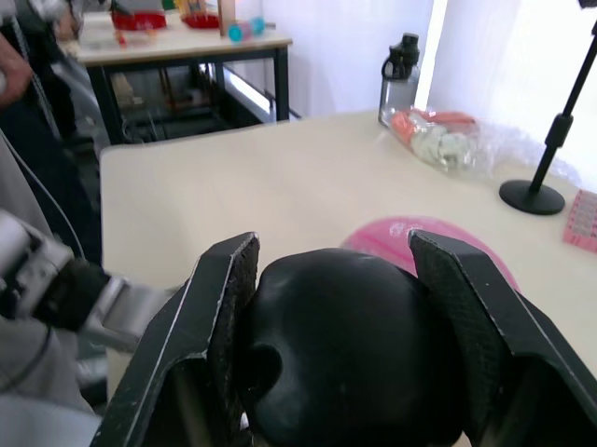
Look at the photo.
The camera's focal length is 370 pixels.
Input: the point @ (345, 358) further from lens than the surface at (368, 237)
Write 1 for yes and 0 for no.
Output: 0
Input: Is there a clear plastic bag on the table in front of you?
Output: Yes, there is a clear plastic bag towards the back of the table.
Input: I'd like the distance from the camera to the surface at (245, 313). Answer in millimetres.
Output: 77 millimeters.
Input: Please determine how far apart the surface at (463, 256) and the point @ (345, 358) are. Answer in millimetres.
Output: 31 millimeters.
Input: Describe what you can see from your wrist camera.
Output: Two dark gripper fingers and a rounded black shape fill the bottom of the view, in front of a pale tabletop with a pink round item on it. Further back on the table are a bottle with a black top, a clear plastic bag with orange and pale green contents, and a stand with a round black base. Blurry robotic equipment is on the left, and another table with red items on it is in the background.
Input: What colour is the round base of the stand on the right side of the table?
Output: The round base is black.
